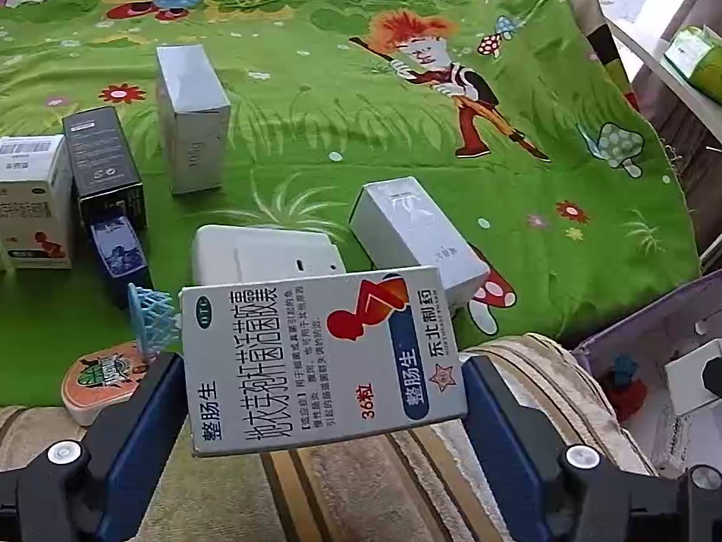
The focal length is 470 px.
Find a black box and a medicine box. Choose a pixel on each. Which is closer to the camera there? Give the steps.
Black box: at (108, 185), depth ≈ 24.1 cm
Medicine box: at (311, 360), depth ≈ 10.2 cm
Comparison: 10.2 < 24.1
Answer: medicine box
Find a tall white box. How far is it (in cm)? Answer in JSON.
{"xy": [28, 174], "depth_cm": 19.3}
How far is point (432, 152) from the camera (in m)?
0.386
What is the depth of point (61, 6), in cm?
43.1
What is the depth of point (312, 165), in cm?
34.3
